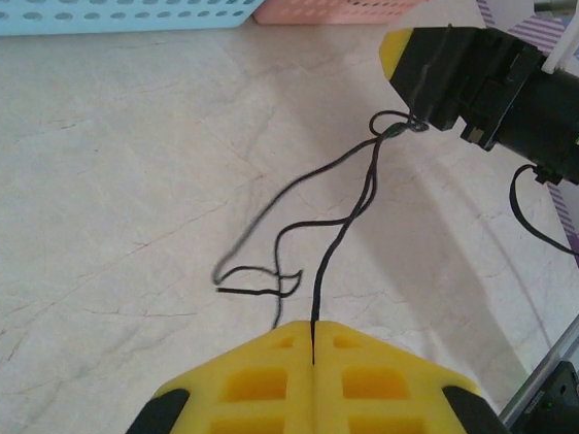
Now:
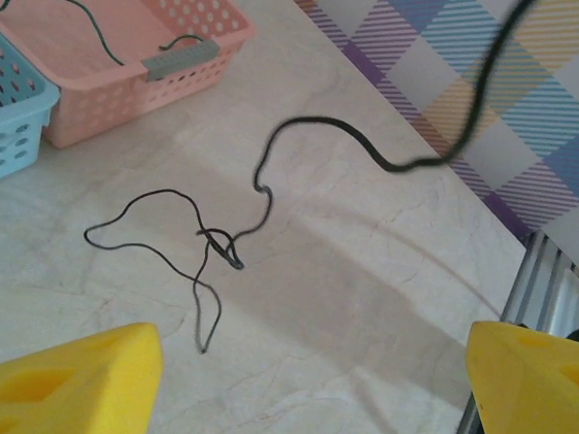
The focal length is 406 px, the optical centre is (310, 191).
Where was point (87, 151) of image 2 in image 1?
[276, 35]
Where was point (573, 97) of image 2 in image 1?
out of view
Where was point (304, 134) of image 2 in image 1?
hidden
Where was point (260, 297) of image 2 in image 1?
[375, 232]
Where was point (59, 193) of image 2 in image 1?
[247, 63]
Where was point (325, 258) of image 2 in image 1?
[432, 223]
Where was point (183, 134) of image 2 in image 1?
[352, 57]
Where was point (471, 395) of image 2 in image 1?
[510, 401]
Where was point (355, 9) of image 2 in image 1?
[519, 7]
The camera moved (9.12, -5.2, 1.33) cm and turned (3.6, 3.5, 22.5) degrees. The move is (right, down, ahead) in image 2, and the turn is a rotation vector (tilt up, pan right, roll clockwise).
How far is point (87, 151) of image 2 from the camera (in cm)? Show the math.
In image 1: (276, 35)
Lens distortion: small
With the camera's turn undone = (276, 35) rotated by (-3.6, -3.5, -22.5) degrees = (201, 91)
Shift in x = 201 - 87 = 114 px
Pixels from centre = 201 - 310 = -109 px
Depth = (focal length * move right - pixels from centre * move ahead) / shift = (406 * 9.12 - (-109) * 1.33) / 114 = (3702.72 - (-144.97)) / 114 = 3847.69 / 114 = 33.8 cm
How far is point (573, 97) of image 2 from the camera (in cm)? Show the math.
In image 1: out of view, so can't triangulate
Depth by eye ~ 54.1 cm
